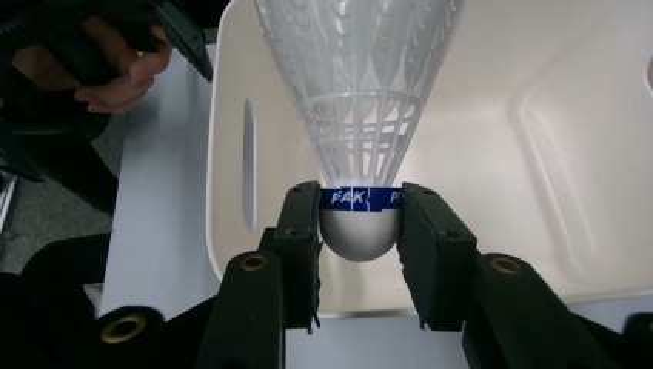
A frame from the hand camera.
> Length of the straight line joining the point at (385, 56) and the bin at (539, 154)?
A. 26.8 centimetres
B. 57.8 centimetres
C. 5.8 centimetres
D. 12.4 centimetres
A
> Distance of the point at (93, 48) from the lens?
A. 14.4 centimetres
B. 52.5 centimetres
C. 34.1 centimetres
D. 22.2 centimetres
D
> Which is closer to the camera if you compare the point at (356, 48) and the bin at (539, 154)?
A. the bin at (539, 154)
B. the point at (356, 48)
B
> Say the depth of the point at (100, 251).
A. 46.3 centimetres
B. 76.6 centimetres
A
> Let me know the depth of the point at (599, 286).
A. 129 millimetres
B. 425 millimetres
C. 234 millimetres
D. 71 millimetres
C
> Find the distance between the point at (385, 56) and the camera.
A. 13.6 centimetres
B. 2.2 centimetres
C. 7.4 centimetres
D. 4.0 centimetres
C
